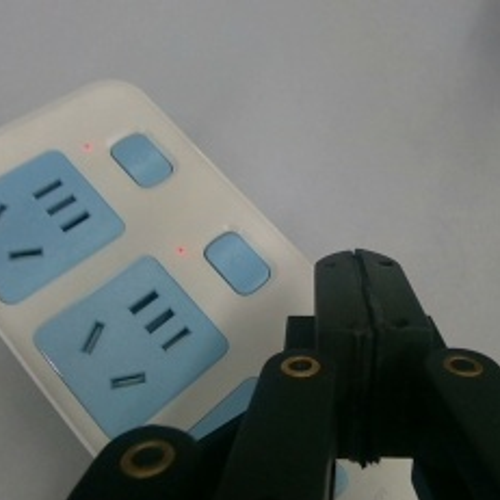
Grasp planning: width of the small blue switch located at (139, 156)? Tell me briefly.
Around 1.2 cm, I'd say.
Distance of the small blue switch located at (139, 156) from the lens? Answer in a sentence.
It's roughly 13.7 cm from the lens.
